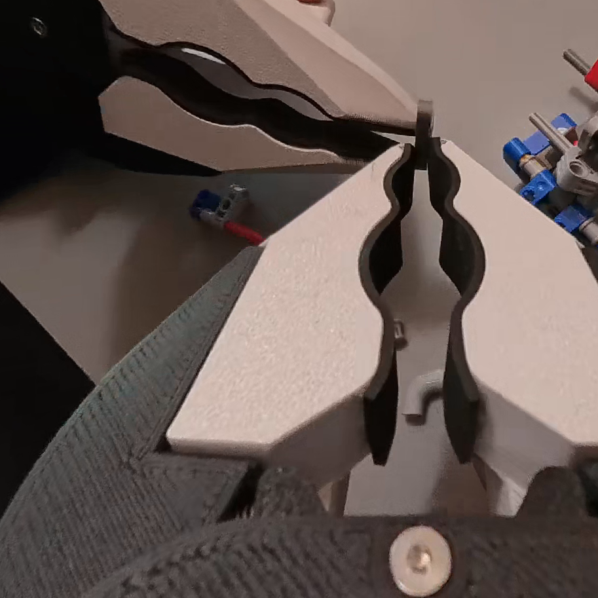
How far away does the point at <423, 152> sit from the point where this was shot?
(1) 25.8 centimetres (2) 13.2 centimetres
(2)
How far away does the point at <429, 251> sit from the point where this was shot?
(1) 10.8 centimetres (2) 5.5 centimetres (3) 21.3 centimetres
(3)
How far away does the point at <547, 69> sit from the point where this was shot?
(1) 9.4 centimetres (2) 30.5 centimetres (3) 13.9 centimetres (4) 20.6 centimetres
(4)
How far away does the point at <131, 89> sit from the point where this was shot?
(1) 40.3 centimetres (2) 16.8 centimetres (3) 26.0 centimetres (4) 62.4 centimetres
(2)
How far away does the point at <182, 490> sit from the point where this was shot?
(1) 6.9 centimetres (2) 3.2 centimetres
(1)
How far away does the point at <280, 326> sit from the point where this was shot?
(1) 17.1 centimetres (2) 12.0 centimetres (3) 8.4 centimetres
(3)
